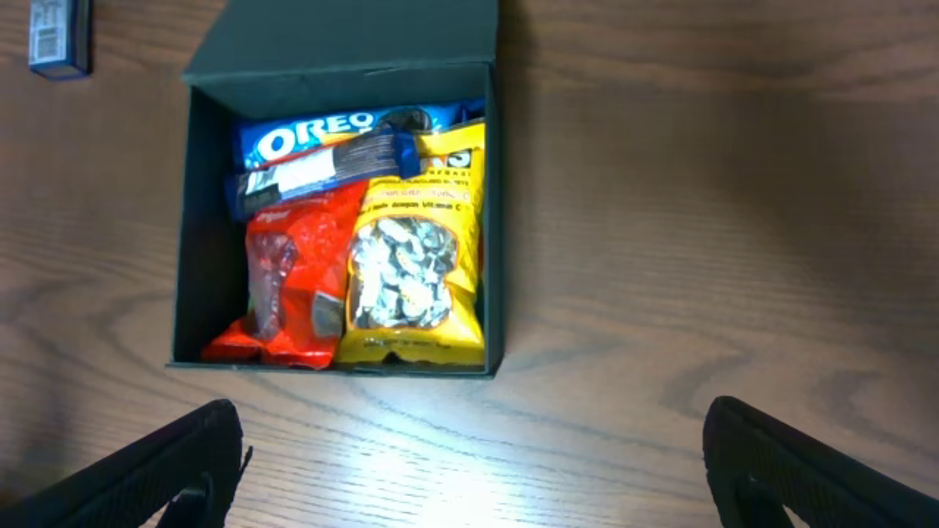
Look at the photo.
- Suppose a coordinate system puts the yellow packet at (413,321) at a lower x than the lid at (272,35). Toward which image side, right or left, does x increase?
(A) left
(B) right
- A
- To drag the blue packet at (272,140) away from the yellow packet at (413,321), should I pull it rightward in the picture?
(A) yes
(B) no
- B
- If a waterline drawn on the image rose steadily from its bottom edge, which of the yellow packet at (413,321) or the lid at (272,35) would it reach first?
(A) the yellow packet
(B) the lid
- A
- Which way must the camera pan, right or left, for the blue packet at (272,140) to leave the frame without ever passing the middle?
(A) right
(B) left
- A
